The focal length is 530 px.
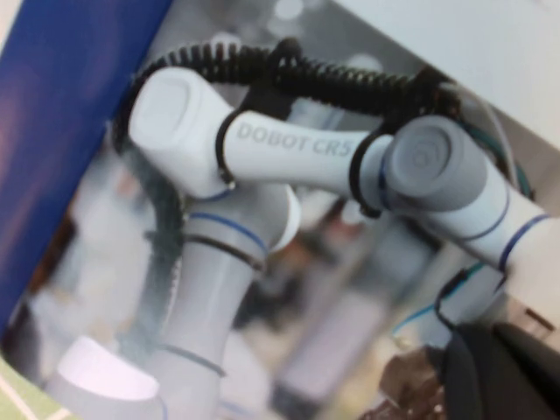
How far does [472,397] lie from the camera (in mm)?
99

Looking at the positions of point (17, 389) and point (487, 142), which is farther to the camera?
point (17, 389)

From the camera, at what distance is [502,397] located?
0.085 meters

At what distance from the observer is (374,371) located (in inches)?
5.21

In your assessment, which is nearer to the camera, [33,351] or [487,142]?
[487,142]

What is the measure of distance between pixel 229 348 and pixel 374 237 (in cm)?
4.8

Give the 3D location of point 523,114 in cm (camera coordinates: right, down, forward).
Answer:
(5.2, -2.3, 11.3)

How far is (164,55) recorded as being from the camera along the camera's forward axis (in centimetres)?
12.4

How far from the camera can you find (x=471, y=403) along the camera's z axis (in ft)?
0.331

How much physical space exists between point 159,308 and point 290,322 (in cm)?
3.4

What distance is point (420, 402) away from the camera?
0.430 feet

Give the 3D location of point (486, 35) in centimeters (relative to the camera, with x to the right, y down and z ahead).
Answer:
(4.3, -3.8, 11.0)

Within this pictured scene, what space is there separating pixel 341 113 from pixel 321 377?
6.6cm

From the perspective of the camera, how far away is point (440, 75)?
11.3 centimetres

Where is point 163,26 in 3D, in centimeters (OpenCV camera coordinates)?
(-2.6, -4.5, 12.3)

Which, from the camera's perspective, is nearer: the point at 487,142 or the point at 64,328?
the point at 487,142

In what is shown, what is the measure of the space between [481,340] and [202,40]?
0.289 feet

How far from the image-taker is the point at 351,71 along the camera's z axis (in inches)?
4.60

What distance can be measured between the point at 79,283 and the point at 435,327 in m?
0.092

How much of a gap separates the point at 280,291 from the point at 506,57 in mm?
73

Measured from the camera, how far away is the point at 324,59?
0.117 meters
